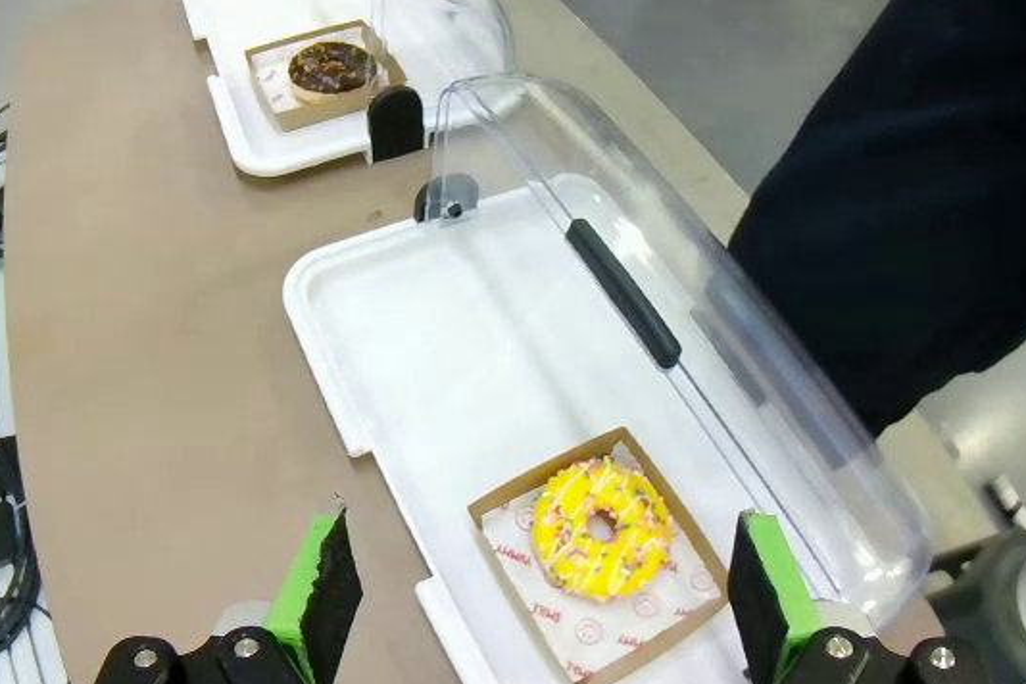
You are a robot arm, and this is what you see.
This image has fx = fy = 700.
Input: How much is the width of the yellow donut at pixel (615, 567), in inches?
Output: 3.5 inches.
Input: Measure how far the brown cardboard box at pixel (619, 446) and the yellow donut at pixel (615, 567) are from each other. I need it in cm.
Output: 9.0 centimetres.
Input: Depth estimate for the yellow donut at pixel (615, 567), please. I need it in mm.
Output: 426 millimetres.
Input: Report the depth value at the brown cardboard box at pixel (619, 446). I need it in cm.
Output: 48.1 centimetres.
